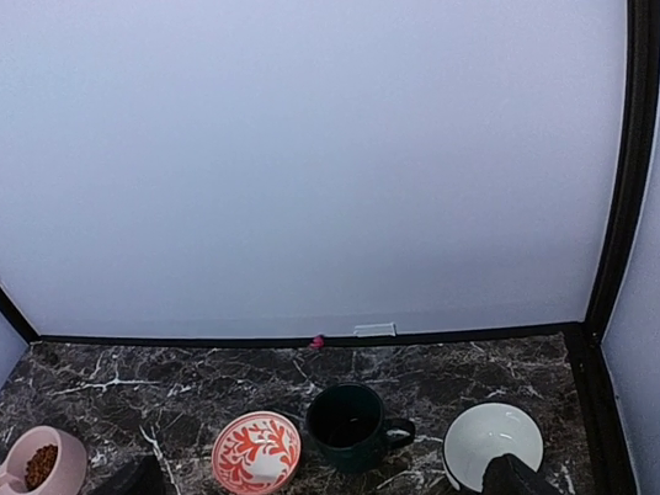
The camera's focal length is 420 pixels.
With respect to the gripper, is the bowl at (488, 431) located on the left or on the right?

right

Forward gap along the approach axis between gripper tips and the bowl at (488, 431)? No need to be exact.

roughly 24 cm

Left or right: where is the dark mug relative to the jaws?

right

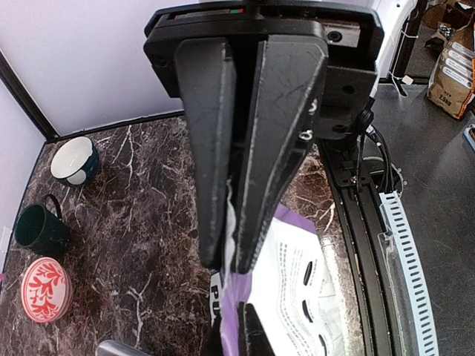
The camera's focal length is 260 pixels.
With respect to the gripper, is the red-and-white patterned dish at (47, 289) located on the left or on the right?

left

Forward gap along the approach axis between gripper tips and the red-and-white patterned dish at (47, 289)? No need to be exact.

roughly 17 cm

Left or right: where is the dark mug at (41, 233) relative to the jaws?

left

